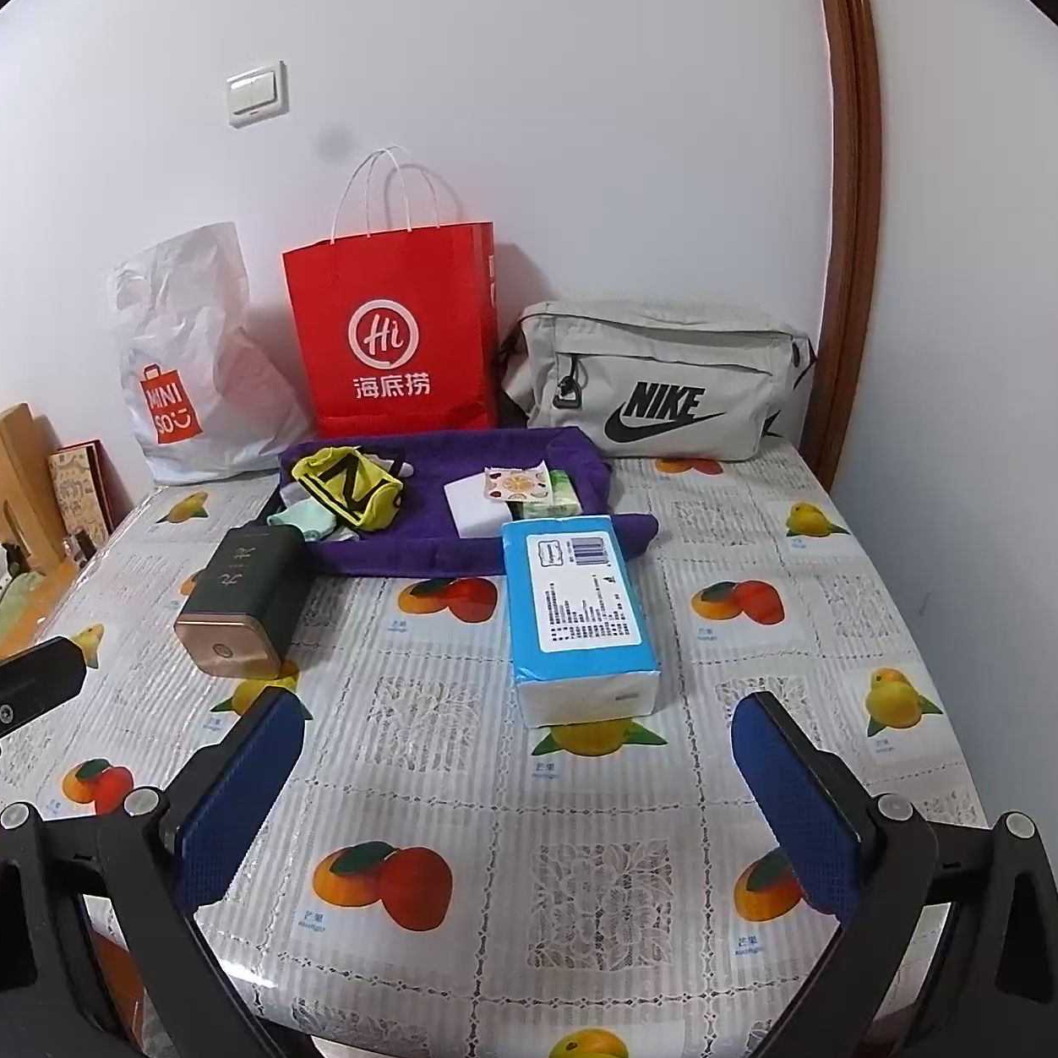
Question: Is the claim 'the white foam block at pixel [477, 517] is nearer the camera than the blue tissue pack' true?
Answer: no

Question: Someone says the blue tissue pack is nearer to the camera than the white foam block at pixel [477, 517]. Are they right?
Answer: yes

